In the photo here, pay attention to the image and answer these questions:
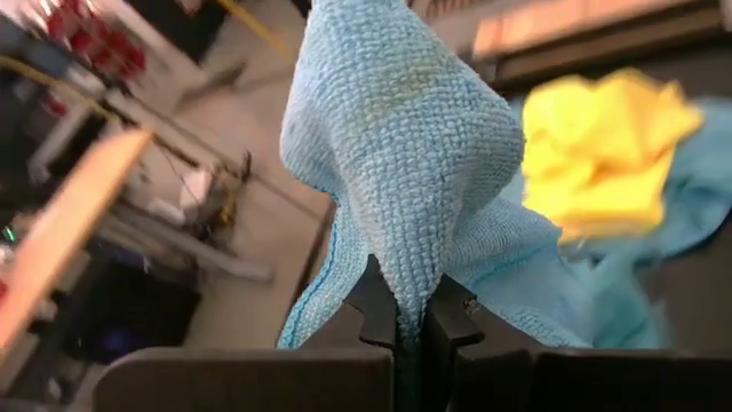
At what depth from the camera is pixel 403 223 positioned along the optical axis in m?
0.08

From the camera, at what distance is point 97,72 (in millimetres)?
1910

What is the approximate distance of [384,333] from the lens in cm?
6.1

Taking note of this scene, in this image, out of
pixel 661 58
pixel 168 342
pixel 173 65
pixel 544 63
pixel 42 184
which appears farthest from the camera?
pixel 173 65

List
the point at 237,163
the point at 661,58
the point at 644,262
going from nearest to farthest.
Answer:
the point at 644,262 → the point at 661,58 → the point at 237,163

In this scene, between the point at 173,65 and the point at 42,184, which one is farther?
the point at 173,65

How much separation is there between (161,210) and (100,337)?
0.85 m

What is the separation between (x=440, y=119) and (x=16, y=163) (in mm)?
2261

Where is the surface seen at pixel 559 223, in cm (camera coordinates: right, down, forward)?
(18.9, 1.4, 36.5)

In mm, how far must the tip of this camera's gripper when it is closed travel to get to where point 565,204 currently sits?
317

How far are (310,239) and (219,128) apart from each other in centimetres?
194.4

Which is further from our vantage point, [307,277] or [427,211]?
[307,277]

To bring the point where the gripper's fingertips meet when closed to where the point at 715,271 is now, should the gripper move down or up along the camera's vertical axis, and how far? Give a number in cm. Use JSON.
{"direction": "down", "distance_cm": 3.0}

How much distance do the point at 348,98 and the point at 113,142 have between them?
179.6 centimetres

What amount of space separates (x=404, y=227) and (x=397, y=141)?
2.1cm

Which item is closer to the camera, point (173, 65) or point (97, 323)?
point (97, 323)

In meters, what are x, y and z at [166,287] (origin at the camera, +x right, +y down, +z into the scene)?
(-1.150, 0.441, 2.085)

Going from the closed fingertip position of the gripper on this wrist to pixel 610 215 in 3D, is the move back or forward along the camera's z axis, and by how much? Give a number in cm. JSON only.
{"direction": "forward", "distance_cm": 23.0}

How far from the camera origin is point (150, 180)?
2.93 metres

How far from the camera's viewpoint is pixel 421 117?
0.291 feet

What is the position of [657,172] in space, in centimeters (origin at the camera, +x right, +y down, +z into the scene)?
(26.1, -3.4, 33.1)

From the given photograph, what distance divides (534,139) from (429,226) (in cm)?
37.6

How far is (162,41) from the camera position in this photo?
11.570ft

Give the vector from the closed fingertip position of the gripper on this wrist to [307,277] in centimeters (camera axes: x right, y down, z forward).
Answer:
(-31.7, 31.5, 172.6)

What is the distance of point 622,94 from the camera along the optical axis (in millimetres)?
340

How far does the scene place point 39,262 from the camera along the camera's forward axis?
1199mm

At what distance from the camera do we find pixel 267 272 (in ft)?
6.50
